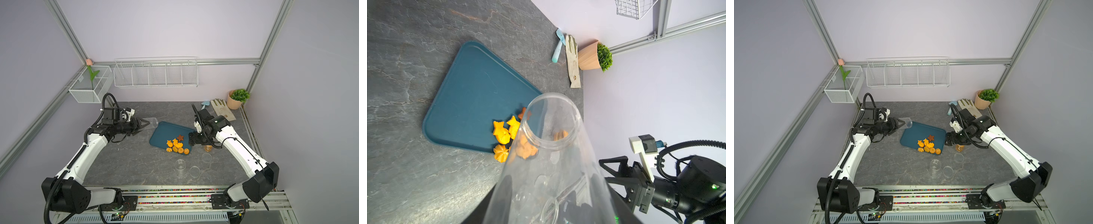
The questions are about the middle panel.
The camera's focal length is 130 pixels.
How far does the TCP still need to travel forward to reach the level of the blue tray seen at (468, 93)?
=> about 199 millimetres
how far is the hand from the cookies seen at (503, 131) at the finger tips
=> about 254 millimetres
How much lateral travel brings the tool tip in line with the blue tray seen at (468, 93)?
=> 174 millimetres to the left
